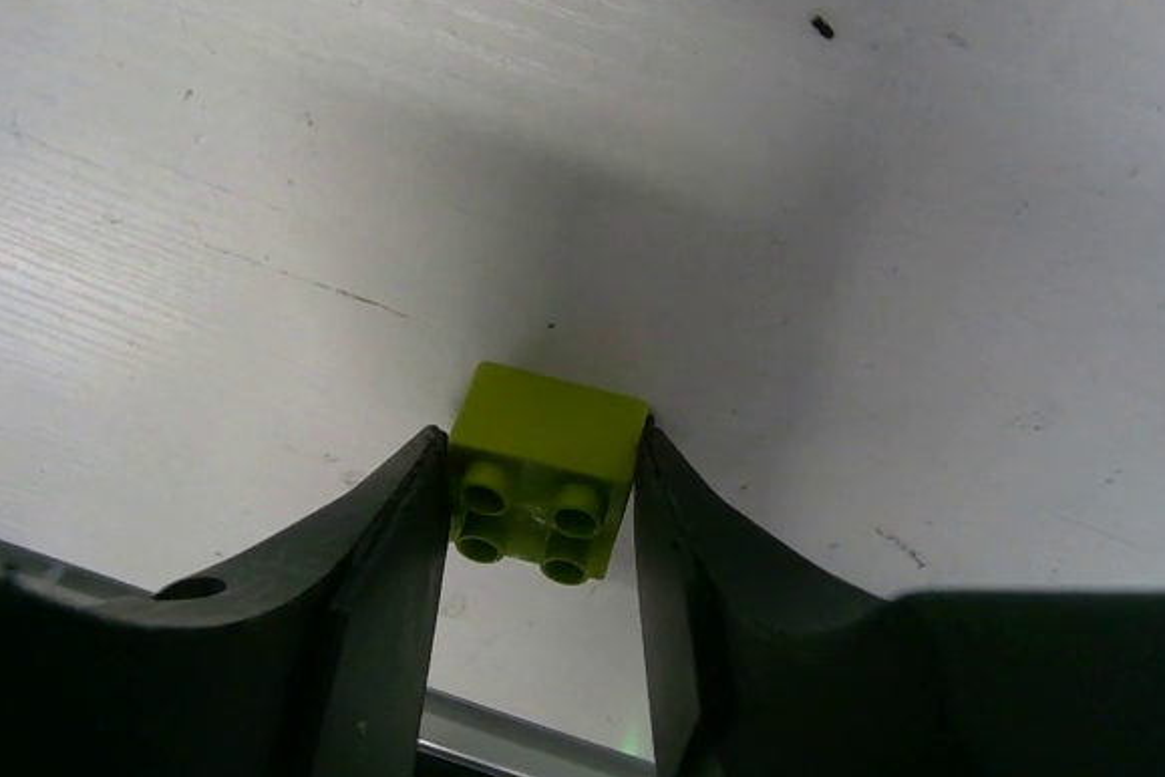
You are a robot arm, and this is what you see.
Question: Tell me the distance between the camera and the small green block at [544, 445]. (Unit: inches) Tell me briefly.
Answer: 5.2 inches or so.

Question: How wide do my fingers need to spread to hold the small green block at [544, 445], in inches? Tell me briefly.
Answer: roughly 1.2 inches

